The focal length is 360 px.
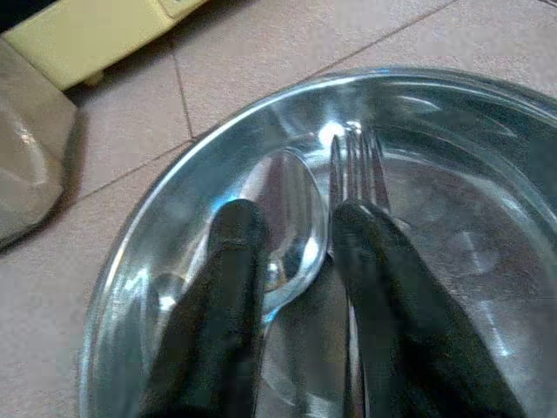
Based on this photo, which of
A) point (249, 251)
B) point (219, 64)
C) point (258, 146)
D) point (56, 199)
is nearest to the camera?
point (249, 251)

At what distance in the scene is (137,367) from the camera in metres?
0.118

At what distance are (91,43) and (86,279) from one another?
0.151 metres

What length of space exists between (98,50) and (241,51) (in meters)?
0.093

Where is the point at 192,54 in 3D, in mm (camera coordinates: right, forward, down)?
(-62, 243, -108)

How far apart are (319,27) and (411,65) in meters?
0.070

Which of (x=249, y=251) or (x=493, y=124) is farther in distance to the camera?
(x=493, y=124)

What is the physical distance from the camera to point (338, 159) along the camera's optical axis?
0.466 feet

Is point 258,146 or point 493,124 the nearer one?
point 493,124

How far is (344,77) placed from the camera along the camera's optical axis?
0.454 feet

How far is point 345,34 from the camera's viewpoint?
0.199m

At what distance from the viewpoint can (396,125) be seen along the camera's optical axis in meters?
0.138

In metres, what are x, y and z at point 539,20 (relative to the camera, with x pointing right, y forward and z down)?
(0.116, 0.158, -0.085)

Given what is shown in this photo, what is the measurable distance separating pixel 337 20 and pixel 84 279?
0.200 metres

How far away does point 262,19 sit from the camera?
0.235 m

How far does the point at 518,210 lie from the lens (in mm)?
113

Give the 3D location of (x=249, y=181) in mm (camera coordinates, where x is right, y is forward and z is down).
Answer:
(-14, 150, -12)

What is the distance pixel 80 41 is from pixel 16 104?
0.062 meters

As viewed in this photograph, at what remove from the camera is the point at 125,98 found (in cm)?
24.3

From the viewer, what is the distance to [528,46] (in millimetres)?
152

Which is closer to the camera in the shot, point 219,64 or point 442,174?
point 442,174

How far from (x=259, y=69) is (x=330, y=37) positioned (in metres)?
0.045

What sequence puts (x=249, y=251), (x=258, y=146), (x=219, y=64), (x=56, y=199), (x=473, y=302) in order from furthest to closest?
1. (x=219, y=64)
2. (x=56, y=199)
3. (x=258, y=146)
4. (x=473, y=302)
5. (x=249, y=251)
